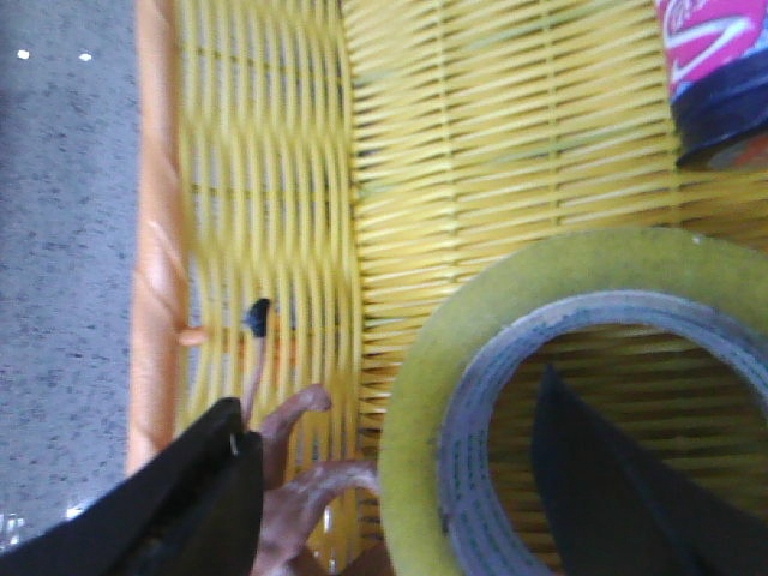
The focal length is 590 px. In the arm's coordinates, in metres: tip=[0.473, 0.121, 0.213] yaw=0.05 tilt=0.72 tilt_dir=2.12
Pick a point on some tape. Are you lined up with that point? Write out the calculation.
Tape: at (420, 396)
Where the gripper would land if it went straight down: (441, 434)
Offset right in the image: about -0.004 m
Offset up in the image: about 0.009 m
Image right, in the arm's axes = (cos(yaw), sin(yaw)) = (cos(0.05), sin(0.05)) = (0.999, 0.050)
Image up, in the arm's axes = (-sin(yaw), cos(yaw)) = (-0.050, 0.999)
Move = offset right * image right + offset up * image up = -0.004 * (0.999, 0.050) + 0.009 * (-0.050, 0.999) = (-0.004, 0.009) m
Goal = tip + move = (0.473, 0.121) + (-0.004, 0.009) = (0.469, 0.130) m
Length of the move = sqrt((-0.004)^2 + 0.009^2) = 0.010 m
Lined up (within 0.02 m)? 0.010 < 0.02, so yes
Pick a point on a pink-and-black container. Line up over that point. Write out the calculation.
Pink-and-black container: at (720, 72)
Where the gripper would land if it went straight down: (441, 434)
Offset right in the image: about 0.071 m
Offset up in the image: about 0.082 m
Image right, in the arm's axes = (cos(yaw), sin(yaw)) = (cos(0.05), sin(0.05)) = (0.999, 0.050)
Image up, in the arm's axes = (-sin(yaw), cos(yaw)) = (-0.050, 0.999)
Move = offset right * image right + offset up * image up = 0.071 * (0.999, 0.050) + 0.082 * (-0.050, 0.999) = (0.067, 0.085) m
Goal = tip + move = (0.473, 0.121) + (0.067, 0.085) = (0.540, 0.206) m
Length of the move = sqrt(0.067^2 + 0.085^2) = 0.108 m
Already lined up (within 0.02 m)? 0.108 >= 0.02, so no
